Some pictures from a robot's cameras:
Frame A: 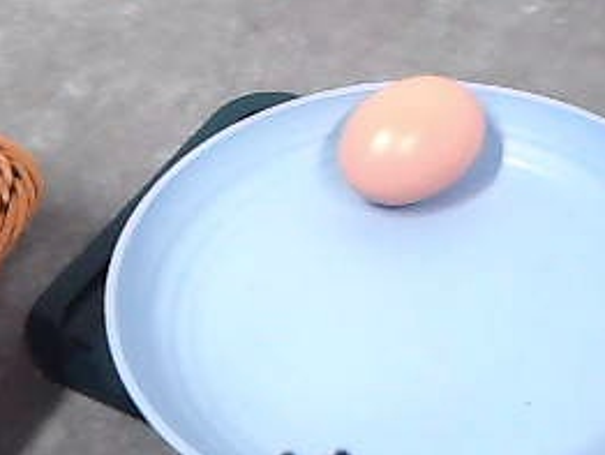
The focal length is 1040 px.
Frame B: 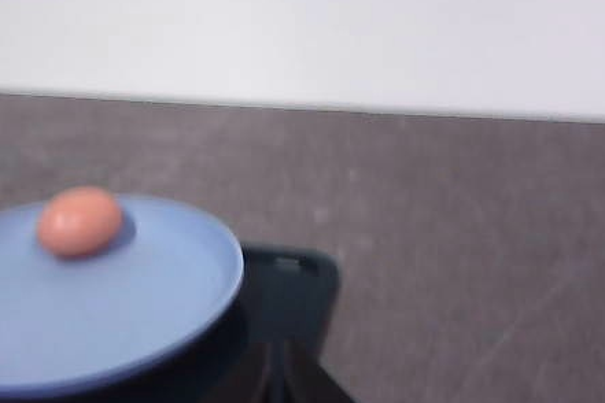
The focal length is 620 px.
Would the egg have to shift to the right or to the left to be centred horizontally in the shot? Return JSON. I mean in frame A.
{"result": "left"}
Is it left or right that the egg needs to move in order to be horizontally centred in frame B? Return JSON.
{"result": "right"}
